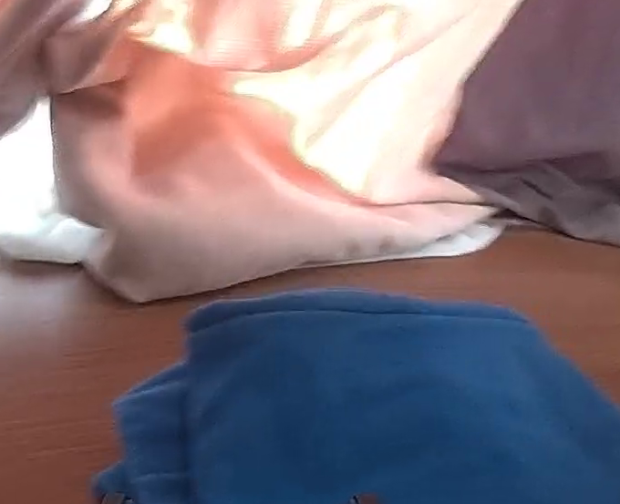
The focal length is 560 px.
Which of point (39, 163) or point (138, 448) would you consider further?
point (39, 163)

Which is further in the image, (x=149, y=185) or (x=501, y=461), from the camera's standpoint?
(x=149, y=185)

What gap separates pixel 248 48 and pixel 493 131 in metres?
0.27

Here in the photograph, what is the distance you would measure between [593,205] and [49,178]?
0.55 m

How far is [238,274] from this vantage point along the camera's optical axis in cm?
33.6

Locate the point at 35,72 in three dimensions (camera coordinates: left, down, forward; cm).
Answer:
(13.9, -10.1, 26.0)

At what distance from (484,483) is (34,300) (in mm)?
265

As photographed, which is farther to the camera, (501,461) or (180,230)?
(180,230)

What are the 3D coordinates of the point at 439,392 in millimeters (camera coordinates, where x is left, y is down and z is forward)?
(-54, 55, 220)

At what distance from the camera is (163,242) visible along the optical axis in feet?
1.03

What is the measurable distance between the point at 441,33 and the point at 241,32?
0.13 metres

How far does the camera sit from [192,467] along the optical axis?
0.621ft

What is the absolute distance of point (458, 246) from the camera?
0.47m

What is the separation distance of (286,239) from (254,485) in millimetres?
198

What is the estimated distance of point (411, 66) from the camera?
0.34 metres

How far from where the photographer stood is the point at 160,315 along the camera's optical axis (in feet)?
1.05

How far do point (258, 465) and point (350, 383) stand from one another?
0.160 ft

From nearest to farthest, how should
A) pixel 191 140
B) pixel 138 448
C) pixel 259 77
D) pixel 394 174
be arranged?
pixel 138 448, pixel 259 77, pixel 191 140, pixel 394 174

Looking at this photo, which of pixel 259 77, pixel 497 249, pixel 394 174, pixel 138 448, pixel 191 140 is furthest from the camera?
pixel 497 249

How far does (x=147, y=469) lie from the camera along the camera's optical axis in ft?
0.63

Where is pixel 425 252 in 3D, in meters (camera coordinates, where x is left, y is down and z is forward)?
(-0.092, -0.001, 0.444)

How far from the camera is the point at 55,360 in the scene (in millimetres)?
275

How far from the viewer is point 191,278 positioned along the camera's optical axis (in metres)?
0.32
